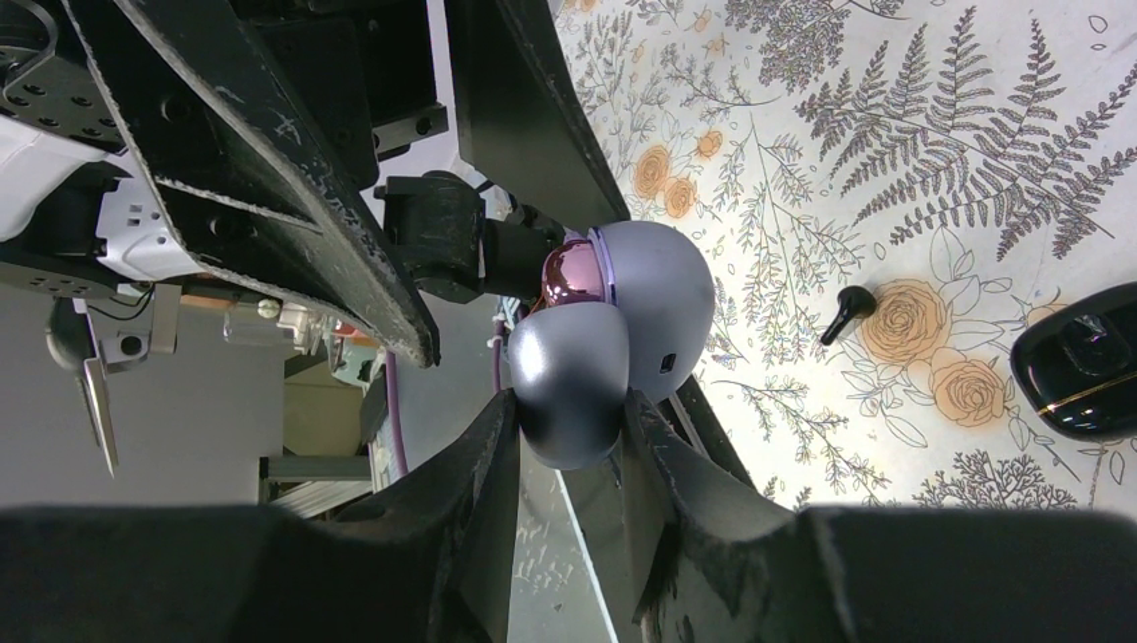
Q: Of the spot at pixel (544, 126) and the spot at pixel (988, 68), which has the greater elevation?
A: the spot at pixel (544, 126)
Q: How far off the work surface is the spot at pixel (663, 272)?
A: 178 mm
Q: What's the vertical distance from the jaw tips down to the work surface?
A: 180 mm
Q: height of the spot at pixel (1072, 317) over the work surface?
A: 20 mm
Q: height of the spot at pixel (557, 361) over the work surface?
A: 201 mm
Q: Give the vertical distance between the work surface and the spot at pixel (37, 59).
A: 318 mm
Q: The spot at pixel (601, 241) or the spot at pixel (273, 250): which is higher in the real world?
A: the spot at pixel (273, 250)
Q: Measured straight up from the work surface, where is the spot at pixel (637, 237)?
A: 182 mm
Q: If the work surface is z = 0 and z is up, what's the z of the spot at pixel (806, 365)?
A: 0 mm
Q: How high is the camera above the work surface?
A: 265 mm
